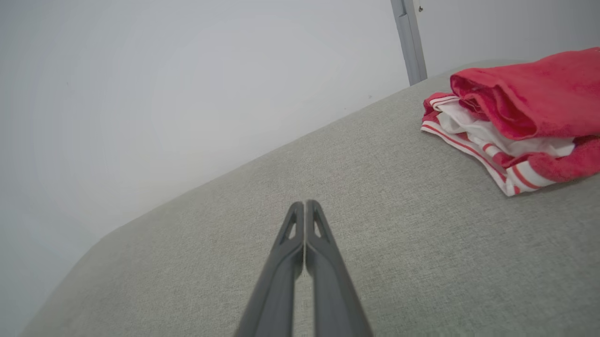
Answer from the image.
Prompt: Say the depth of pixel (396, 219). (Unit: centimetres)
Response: 21 cm or so.

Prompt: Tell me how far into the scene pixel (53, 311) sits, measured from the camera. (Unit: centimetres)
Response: I'd say 40 cm.

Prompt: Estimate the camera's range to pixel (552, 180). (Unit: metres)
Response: That's 0.15 m.

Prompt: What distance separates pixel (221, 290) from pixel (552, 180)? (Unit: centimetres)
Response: Just about 30 cm.

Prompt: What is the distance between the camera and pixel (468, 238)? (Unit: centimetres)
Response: Its depth is about 17 cm.

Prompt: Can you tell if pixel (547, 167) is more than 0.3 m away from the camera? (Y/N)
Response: N

